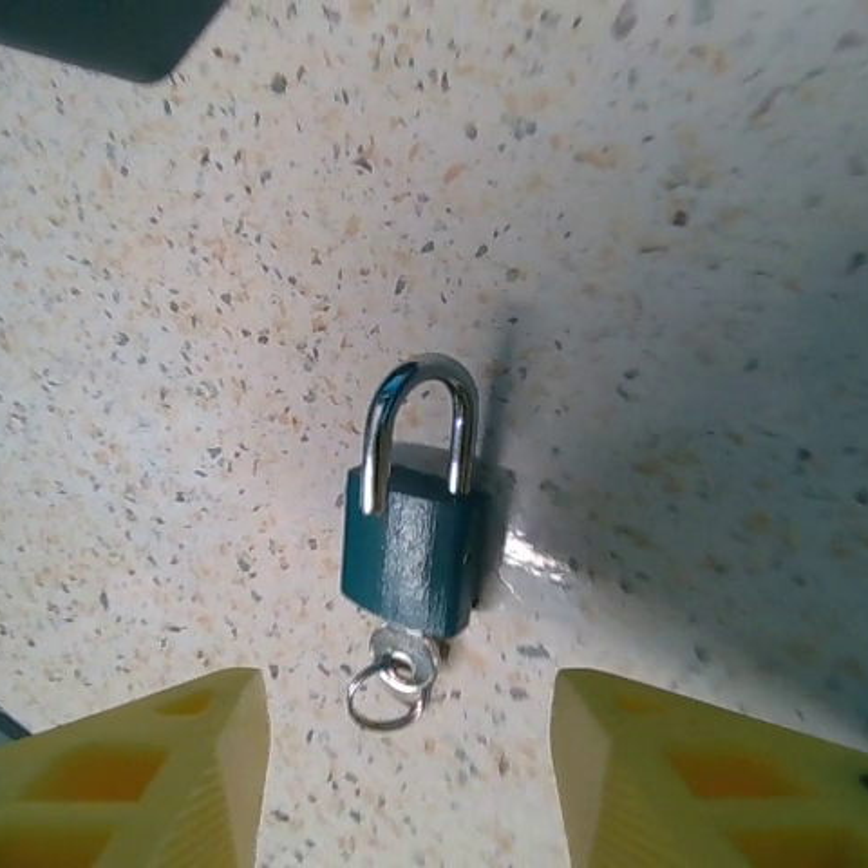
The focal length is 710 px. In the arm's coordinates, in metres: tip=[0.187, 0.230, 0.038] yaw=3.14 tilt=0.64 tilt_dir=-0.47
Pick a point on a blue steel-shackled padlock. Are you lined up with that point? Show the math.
Blue steel-shackled padlock: at (415, 519)
Where the gripper would land, going straight down: (517, 614)
Error right in the image ~ -0.014 m
Error up in the image ~ 0.017 m
Image right, in the arm's axes = (cos(yaw), sin(yaw)) = (cos(3.14), sin(3.14)) = (-1.000, 0.002)
Image up, in the arm's axes = (-sin(yaw), cos(yaw)) = (-0.002, -1.000)
Move = error right * image right + error up * image up = -0.014 * (-1.000, 0.002) + 0.017 * (-0.002, -1.000) = (0.014, -0.017) m
Target = tip + move = (0.187, 0.230) + (0.014, -0.017) = (0.201, 0.213) m
Length of the move = sqrt(0.014**2 + (-0.017)**2) = 0.022 m
Lined up (within 0.02 m)? 0.022 >= 0.02, so no
